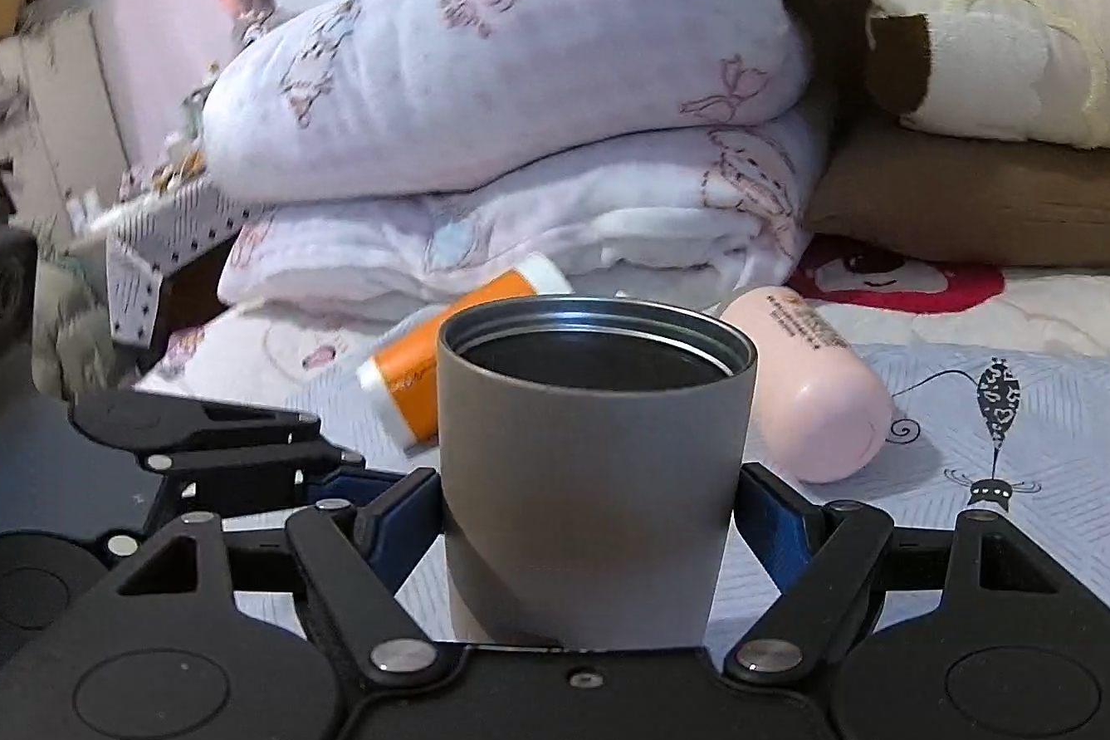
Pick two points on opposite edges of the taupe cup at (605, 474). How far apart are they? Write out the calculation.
Actual size ≈ 5.8 cm
Edges: (441, 464), (736, 482)
Size in the image = √((736 − 441)² + (482 − 464)²) = 296 px
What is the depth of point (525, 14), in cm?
37.3
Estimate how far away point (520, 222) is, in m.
0.464
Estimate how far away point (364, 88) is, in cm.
45.8
